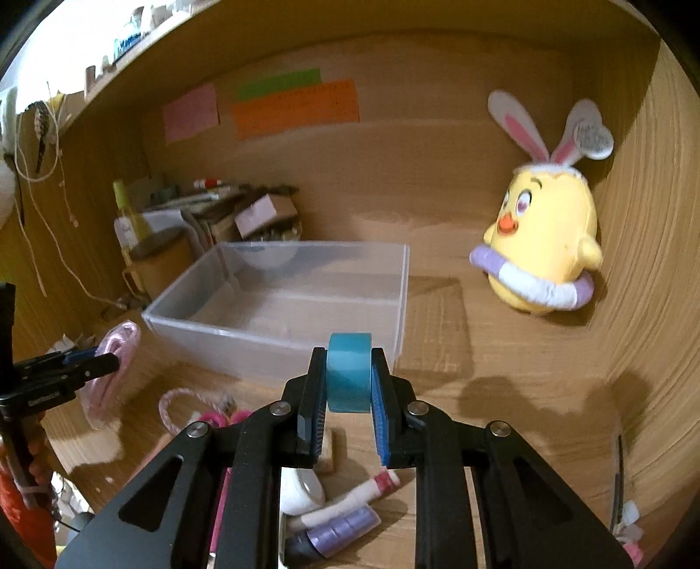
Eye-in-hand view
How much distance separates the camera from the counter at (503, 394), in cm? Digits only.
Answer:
20.3
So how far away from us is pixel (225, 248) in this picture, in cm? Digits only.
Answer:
34.8
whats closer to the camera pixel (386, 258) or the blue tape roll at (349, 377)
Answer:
blue tape roll at (349, 377)
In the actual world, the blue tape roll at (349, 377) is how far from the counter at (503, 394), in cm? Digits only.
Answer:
18.2
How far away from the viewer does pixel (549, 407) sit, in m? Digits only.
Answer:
0.178
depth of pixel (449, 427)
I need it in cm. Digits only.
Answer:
6.6
